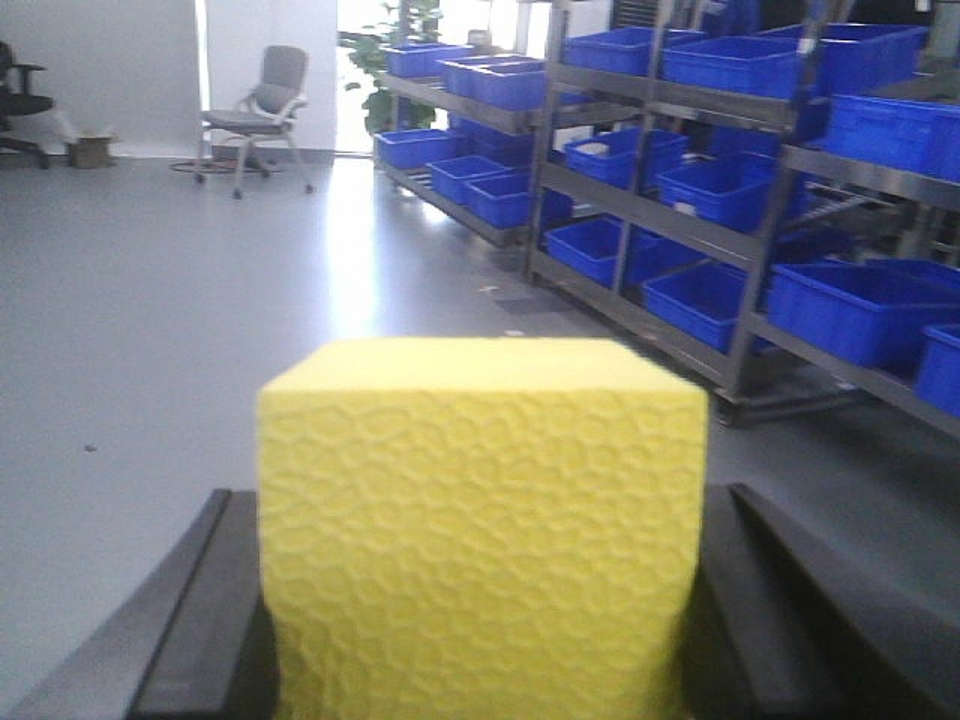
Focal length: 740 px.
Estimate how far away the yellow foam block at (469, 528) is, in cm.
8.6
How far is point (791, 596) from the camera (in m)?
0.086
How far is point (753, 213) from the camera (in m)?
2.531
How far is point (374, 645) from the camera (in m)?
0.084
